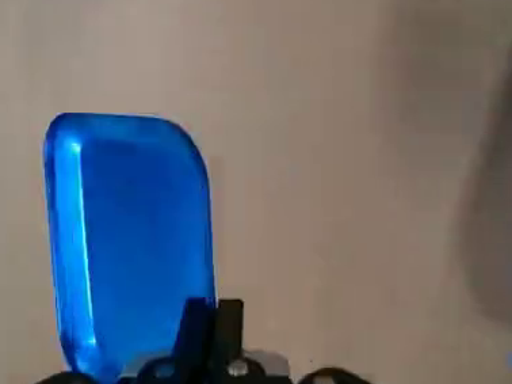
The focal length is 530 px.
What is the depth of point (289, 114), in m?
0.351
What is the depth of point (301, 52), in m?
0.335
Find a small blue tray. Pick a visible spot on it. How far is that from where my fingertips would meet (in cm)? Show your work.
Where the fingertips would meet: pixel (218, 320), depth: about 15.6 cm
Small blue tray: pixel (126, 175), depth: about 15.4 cm
Forward = object depth - fingertip depth = 15.4 - 15.6 = -0.2 cm
Right of the fingertips: about -2.7 cm
Down from the fingertips: about -4.3 cm
Straight-line distance = sqrt(forward^2 + right^2 + down^2) = sqrt((-0.2)^2 + (-2.7)^2 + (-4.3)^2) = 5.1 cm
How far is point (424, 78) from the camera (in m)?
0.317
